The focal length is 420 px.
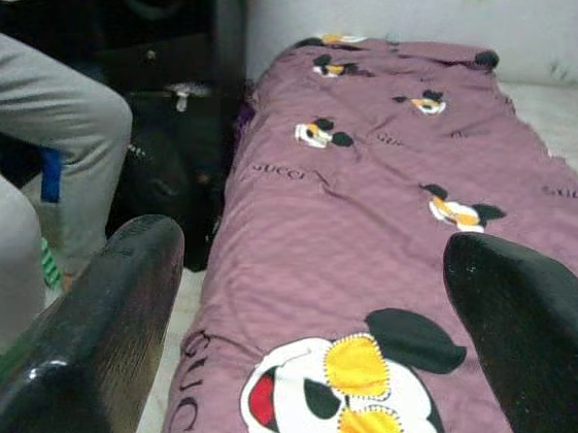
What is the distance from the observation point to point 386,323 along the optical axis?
49.5cm

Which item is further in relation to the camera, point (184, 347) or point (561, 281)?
point (184, 347)

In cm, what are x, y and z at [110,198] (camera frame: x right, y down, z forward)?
(-40.9, -4.1, 96.2)

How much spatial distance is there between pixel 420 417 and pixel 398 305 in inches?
5.59

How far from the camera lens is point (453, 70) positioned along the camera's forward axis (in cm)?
121.1

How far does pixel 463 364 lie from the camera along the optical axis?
452 mm

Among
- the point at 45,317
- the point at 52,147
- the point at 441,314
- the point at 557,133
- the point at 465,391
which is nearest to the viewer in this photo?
the point at 45,317

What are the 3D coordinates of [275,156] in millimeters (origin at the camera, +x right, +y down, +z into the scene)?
(-27, -117, 820)

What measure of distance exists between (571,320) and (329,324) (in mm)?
442

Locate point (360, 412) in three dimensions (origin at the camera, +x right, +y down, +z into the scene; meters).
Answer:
(0.068, 0.188, 0.404)

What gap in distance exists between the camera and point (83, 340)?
0.058 metres

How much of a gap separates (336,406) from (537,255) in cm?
37.2

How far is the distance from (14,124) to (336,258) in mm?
673

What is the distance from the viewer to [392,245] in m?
0.607

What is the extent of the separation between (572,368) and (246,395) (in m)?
0.403

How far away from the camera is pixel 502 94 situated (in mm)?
1122

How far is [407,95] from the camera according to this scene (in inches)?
42.77

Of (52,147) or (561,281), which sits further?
(52,147)

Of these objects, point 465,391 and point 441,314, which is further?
point 441,314

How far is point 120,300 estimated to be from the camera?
65 millimetres

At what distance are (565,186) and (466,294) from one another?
32.52 inches

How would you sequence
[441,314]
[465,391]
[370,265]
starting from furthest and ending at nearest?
[370,265] > [441,314] > [465,391]

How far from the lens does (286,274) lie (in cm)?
55.3
